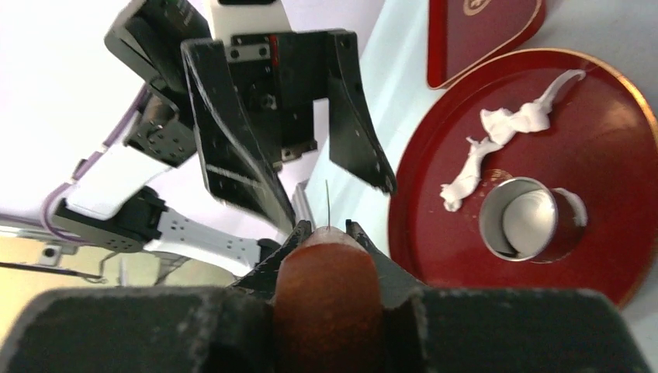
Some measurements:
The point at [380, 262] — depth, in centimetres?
Roughly 9.5 cm from the viewpoint.
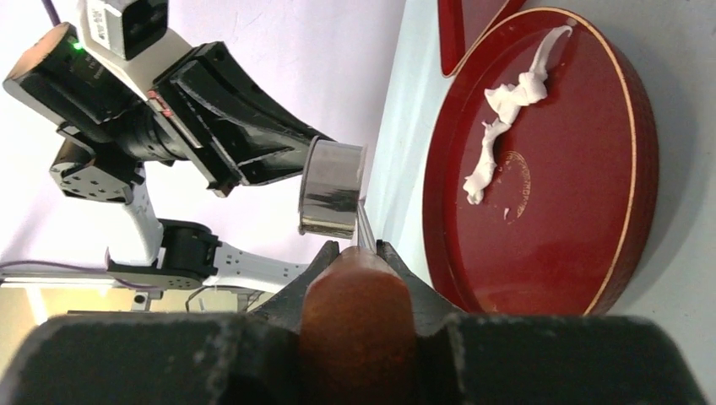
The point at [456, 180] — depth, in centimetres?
Roughly 45.5 cm from the viewpoint.
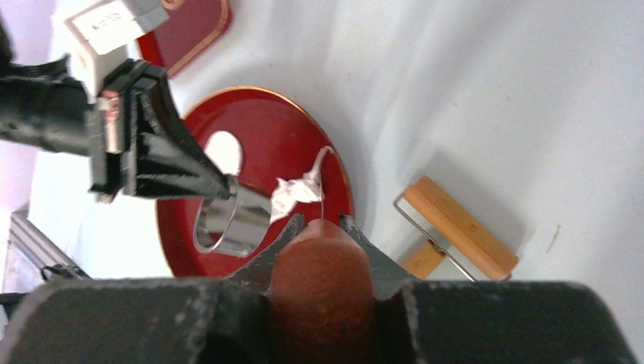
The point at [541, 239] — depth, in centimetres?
Roughly 27.3 cm from the viewpoint.
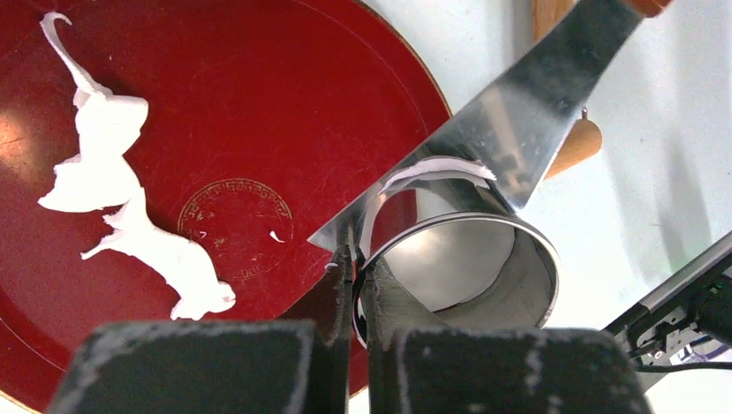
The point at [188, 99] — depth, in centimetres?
Roughly 21.1 cm from the viewpoint.
